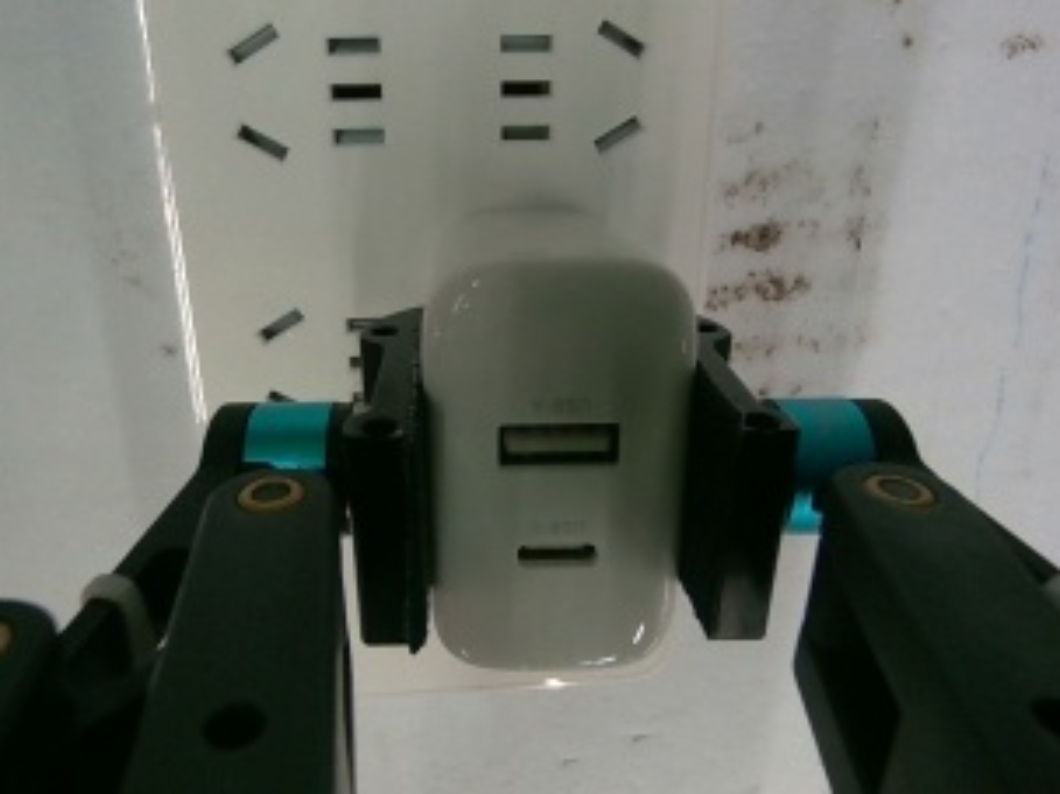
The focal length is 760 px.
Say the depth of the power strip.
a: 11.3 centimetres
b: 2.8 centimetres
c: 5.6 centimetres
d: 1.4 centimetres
a
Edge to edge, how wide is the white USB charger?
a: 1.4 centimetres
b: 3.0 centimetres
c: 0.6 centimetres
b
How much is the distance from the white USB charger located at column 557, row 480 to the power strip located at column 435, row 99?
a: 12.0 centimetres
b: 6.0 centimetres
b
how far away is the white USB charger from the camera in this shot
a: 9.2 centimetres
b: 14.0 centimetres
a
